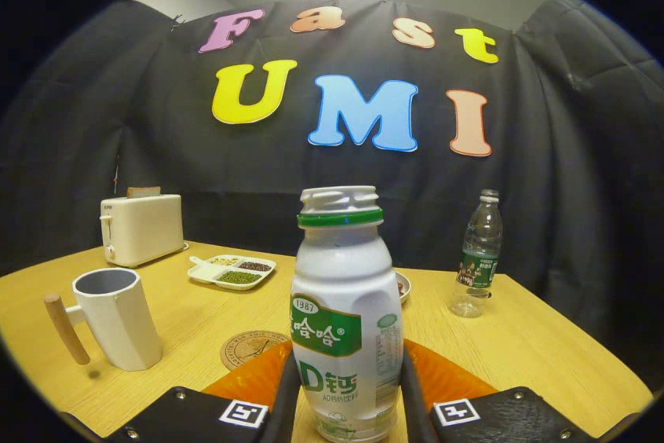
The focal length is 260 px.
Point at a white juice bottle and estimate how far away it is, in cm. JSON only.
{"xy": [344, 292], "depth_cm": 9.4}
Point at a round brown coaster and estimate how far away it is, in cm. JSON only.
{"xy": [240, 349], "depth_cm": 25.0}
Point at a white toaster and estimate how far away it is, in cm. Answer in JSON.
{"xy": [139, 220], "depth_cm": 47.0}
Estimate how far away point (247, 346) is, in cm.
25.9
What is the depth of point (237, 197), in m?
0.816
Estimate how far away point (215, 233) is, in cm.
84.4
